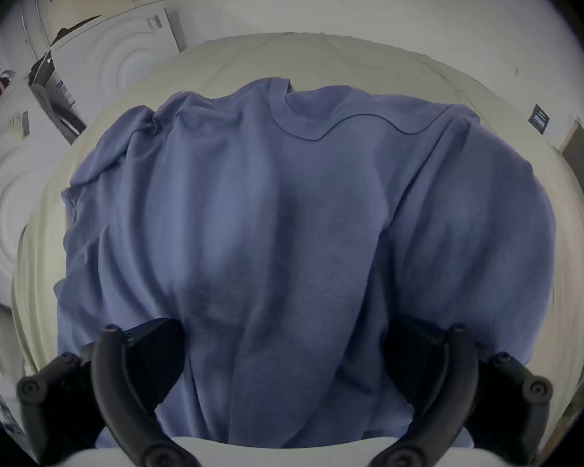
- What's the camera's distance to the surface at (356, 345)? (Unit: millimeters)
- The surface at (356, 345) sits about 78 millimeters away.
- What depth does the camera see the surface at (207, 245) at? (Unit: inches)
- I'd estimate 4 inches.
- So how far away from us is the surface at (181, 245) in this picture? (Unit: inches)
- That's 4 inches.
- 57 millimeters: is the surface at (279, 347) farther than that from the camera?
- Yes
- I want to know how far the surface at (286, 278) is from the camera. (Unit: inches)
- The surface at (286, 278) sits about 3 inches away.
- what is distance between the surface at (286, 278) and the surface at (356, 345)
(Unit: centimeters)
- Straight line: 5 centimeters.
